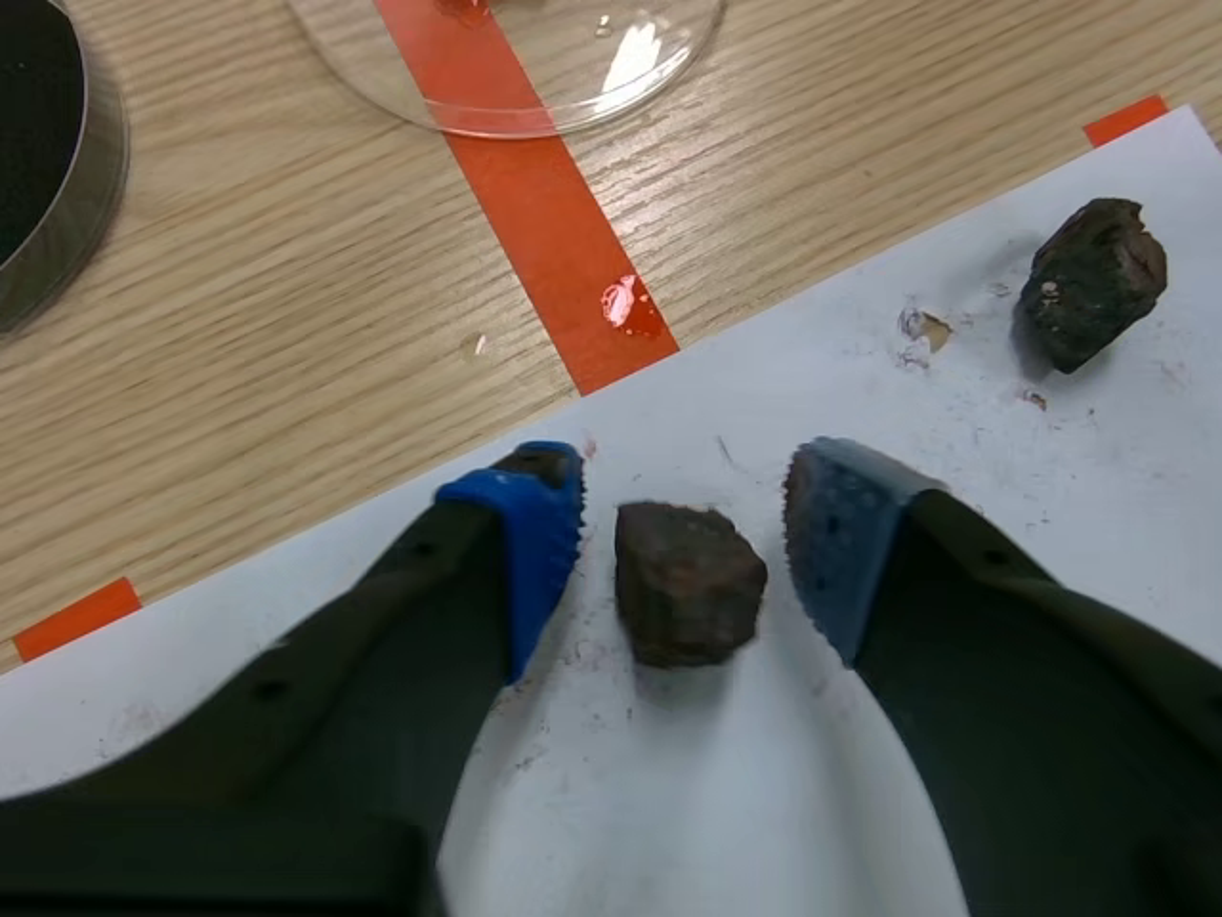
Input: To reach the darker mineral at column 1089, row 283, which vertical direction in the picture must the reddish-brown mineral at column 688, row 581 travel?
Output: up
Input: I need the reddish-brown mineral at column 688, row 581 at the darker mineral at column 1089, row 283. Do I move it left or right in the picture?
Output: right
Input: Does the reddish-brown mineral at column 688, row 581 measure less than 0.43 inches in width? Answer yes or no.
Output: No
